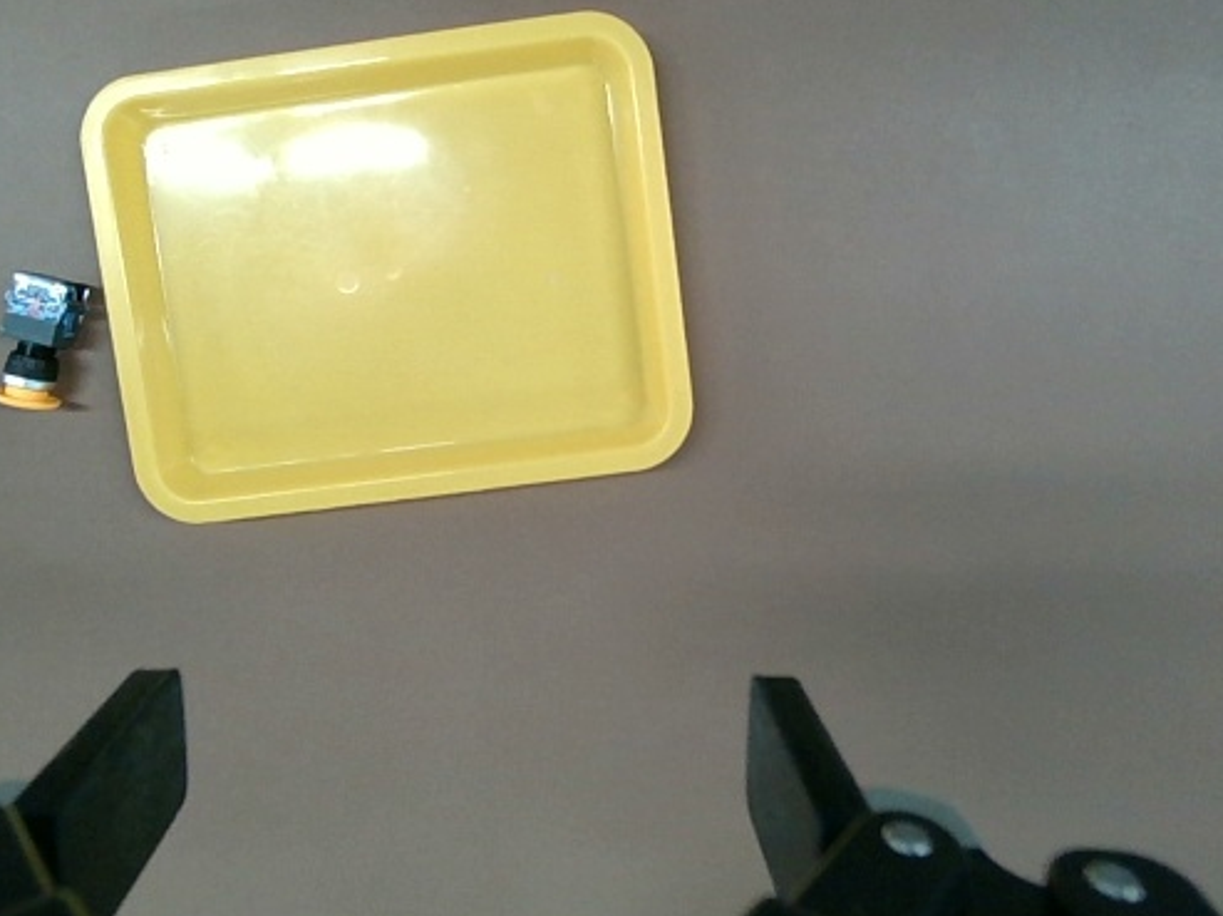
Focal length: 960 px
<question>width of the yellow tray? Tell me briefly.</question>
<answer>I'd estimate 13.1 inches.</answer>
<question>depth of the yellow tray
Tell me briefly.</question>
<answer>It's 23.0 inches away.</answer>
